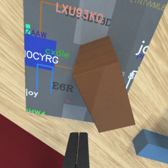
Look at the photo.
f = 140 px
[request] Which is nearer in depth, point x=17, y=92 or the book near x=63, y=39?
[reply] the book near x=63, y=39
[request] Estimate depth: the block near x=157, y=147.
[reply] 0.251 metres
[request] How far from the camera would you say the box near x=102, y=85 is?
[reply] 0.101 metres
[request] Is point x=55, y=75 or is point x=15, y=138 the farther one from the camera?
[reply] point x=15, y=138
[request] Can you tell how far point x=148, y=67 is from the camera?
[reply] 0.206 metres
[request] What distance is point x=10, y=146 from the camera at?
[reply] 0.580 metres
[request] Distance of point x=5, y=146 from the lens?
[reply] 0.567 metres
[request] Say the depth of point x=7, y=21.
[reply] 0.185 metres
